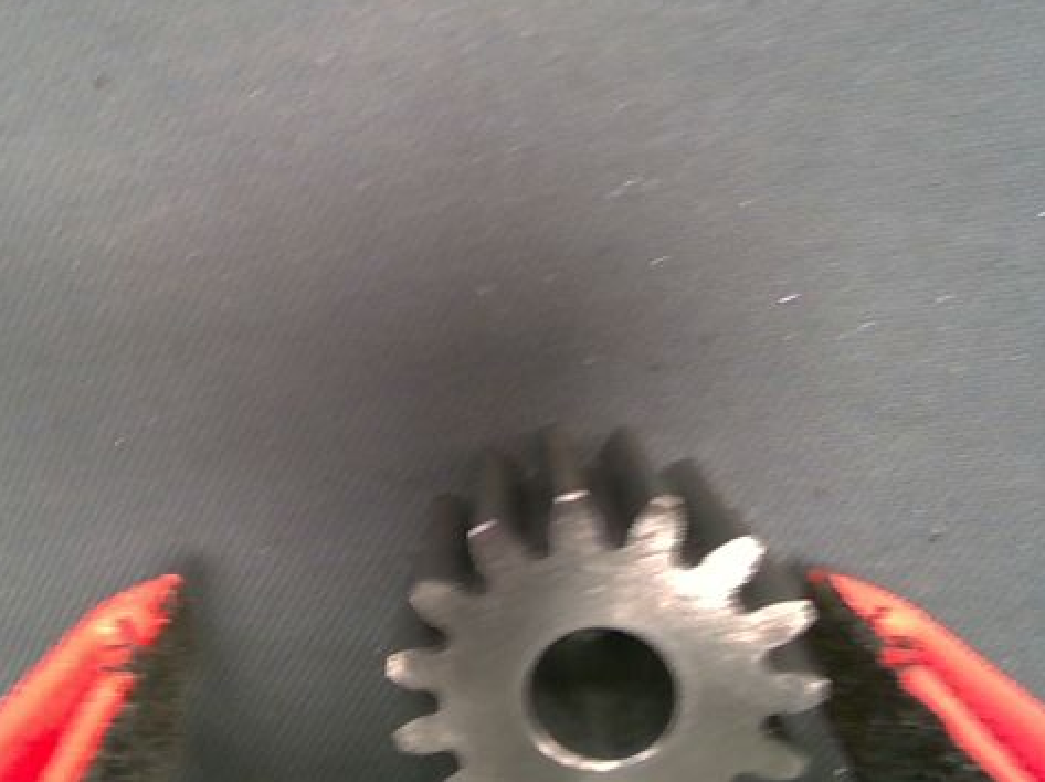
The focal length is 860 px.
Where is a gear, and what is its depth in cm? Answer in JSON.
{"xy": [579, 590], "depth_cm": 7.9}
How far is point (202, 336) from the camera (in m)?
0.100
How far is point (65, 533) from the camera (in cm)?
10.8
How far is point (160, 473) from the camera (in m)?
0.105
